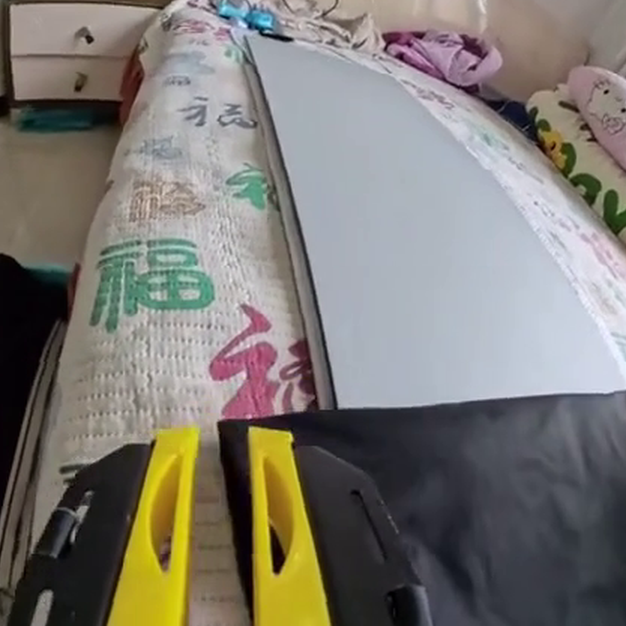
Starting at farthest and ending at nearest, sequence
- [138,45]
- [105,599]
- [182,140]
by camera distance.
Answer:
[138,45]
[182,140]
[105,599]

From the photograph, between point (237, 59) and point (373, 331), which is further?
point (237, 59)

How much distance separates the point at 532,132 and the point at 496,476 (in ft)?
5.41

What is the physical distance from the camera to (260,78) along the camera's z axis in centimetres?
69.5

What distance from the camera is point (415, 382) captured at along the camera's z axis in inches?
11.54

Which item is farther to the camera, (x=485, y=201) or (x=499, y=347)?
(x=485, y=201)

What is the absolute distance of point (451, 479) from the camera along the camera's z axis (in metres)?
0.24

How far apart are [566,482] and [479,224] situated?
37.1 centimetres

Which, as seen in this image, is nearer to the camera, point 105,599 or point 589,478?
point 105,599

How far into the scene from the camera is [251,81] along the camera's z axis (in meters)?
0.70

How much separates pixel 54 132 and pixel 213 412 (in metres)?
1.42

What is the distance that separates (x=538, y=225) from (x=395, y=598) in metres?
0.79

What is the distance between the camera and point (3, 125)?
1166 millimetres

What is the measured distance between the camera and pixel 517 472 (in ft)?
0.88

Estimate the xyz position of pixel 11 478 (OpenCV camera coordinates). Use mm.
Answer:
(-287, 146, 311)

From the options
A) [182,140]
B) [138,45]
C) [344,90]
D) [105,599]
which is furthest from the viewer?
[138,45]

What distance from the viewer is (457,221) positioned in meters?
0.53

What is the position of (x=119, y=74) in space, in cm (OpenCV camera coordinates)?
(-55.6, -79.2, 116.8)

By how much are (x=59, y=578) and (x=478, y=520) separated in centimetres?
24.4

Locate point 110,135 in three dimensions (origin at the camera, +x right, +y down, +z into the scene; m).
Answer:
(-0.625, -0.617, 1.255)

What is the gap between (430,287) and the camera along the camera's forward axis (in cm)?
39.1

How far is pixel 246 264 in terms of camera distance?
33.8 cm

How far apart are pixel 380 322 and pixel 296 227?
0.12 metres
